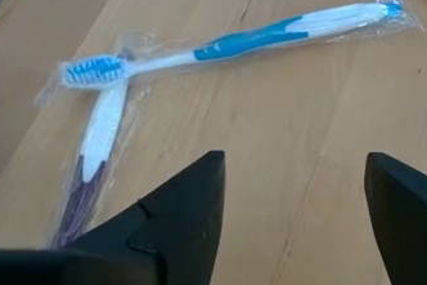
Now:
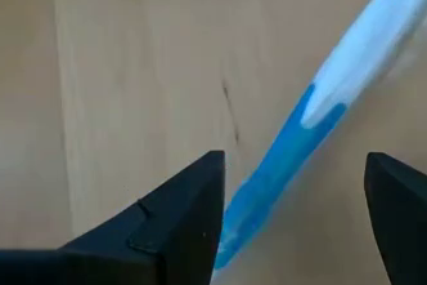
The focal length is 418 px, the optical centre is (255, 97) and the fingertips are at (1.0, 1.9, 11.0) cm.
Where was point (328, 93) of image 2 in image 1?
[305, 24]
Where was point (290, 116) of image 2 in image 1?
[280, 21]
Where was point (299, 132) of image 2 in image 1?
[281, 30]
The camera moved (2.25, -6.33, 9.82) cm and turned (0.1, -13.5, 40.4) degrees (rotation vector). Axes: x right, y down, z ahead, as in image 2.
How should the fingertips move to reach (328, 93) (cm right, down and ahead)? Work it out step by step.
Same point in image 1: (305, 24)
Lens distortion: small
With the camera's turn undone = (305, 24) rotated by (-0.1, 13.5, -40.4) degrees = (338, -28)
Disparity in y = -28 - 93 = -121 px
Pixels from centre = -28 - 97 = -125 px
Depth = (focal length × move down - pixels from centre × move ahead) / disparity = (418 × (-6.33) - (-125) × 9.82) / (-121) = (-2645.94 - (-1227.5)) / (-121) = -1418.44 / (-121) = 11.7 cm
Right of the camera = (x - centre x) × depth / focal length = (328 - 255) × 11.7 / 418 = 2.0 cm
Down from the camera = (y - centre y) × depth / focal length = (93 - 97) × 11.7 / 418 = -0.1 cm
Offset = (right, down, depth) - fingertips = (2.0, -0.1, 11.7) - (1.0, 1.9, 11.0) = (1.0, -2.0, 0.7) cm
If I closed now, would that point be between the fingertips? maybe
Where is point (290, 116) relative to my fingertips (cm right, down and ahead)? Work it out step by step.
Same point in image 1: (280, 21)
Lens distortion: small
With the camera's turn undone = (280, 21) rotated by (-0.1, 13.5, -40.4) degrees = (316, -12)
Disparity in y = -12 - 116 = -128 px
Pixels from centre = -12 - 97 = -109 px
Depth = (focal length × move down - pixels from centre × move ahead) / disparity = (418 × (-6.33) - (-109) × 9.82) / (-128) = (-2645.94 - (-1070.38)) / (-128) = -1575.56 / (-128) = 12.3 cm
Right of the camera = (x - centre x) × depth / focal length = (290 - 255) × 12.3 / 418 = 1.0 cm
Down from the camera = (y - centre y) × depth / focal length = (116 - 97) × 12.3 / 418 = 0.6 cm
Offset = (right, down, depth) - fingertips = (1.0, 0.6, 12.3) - (1.0, 1.9, 11.0) = (0.0, -1.3, 1.3) cm
If I closed now, would that point be between the fingertips? no
